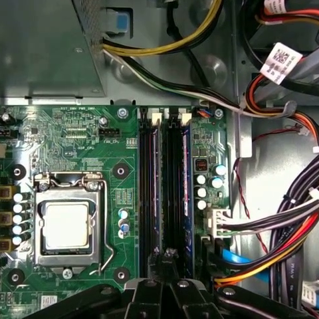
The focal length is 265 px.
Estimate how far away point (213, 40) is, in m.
0.215
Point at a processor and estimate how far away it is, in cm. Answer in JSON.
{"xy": [66, 226], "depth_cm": 18.5}
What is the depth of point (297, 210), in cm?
14.4
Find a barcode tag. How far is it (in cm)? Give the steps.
Pixel: (280, 62)
Edges: (268, 56), (291, 71)
Size in pixels = √((291 - 268)² + (71 - 56)²) = 27 px
Real size ≈ 1.3 cm
Distance from the camera = focal length × real size / size in pixels = 265 × 1.3 / 27 = 12.8 cm
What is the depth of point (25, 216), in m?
0.186
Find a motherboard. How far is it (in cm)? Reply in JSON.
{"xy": [112, 152], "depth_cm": 19.6}
